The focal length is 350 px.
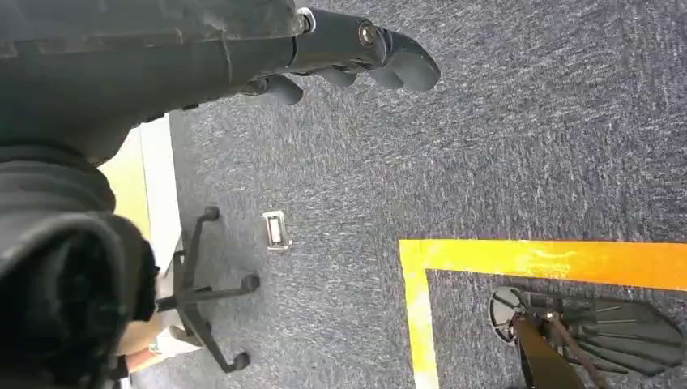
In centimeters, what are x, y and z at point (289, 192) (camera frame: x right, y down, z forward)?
(-13.6, -1.0, 91.1)

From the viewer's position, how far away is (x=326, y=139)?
0.811 metres

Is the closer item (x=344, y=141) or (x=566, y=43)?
(x=566, y=43)

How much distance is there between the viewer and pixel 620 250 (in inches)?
17.45

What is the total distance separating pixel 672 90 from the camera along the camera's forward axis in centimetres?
40.7

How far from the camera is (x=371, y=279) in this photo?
2.491 ft

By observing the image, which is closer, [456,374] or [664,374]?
[664,374]

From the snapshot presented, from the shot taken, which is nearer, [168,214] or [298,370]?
[298,370]

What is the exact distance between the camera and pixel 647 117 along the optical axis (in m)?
0.421

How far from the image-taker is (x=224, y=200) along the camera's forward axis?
1143 mm

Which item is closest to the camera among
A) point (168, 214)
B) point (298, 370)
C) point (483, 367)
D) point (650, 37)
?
point (650, 37)

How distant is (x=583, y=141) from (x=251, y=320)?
0.985 meters

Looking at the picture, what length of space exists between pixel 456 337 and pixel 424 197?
255mm

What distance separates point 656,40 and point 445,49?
27.1 cm

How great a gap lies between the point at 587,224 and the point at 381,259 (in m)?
0.377

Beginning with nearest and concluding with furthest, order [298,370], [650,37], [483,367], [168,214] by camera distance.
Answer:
[650,37] → [483,367] → [298,370] → [168,214]

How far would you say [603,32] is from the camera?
44.4 centimetres

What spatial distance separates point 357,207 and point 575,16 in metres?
0.485

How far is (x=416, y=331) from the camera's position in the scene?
68.0 cm

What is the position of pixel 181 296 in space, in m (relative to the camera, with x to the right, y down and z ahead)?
(-0.544, 0.339, 1.189)

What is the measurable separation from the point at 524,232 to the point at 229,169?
34.11 inches

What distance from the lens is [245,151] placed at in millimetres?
1042

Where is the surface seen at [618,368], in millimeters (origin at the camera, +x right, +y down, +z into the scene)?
(354, 221, 447)
